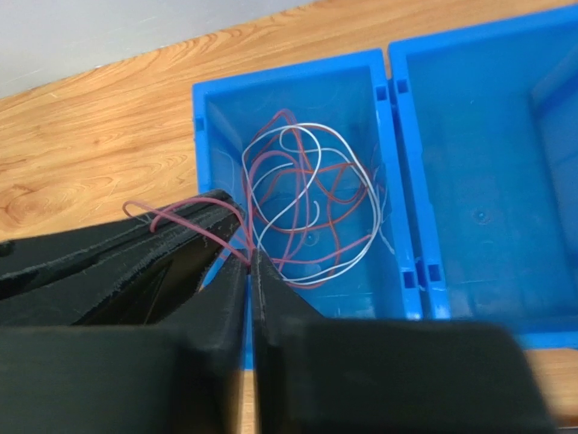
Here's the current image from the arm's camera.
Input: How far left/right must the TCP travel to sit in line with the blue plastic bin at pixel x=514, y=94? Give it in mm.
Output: 249 mm to the right
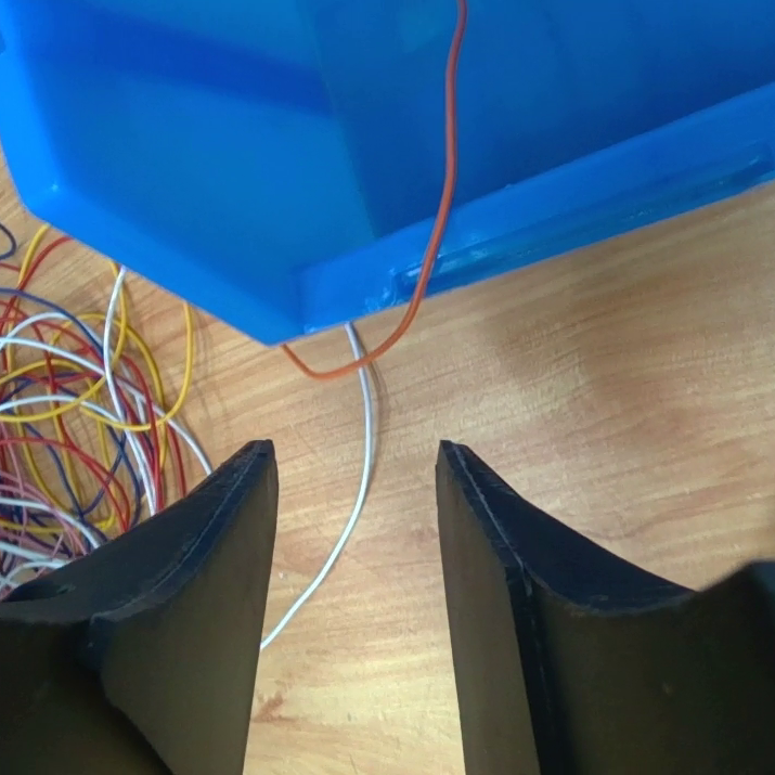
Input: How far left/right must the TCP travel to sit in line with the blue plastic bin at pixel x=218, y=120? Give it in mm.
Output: 31 mm to the left
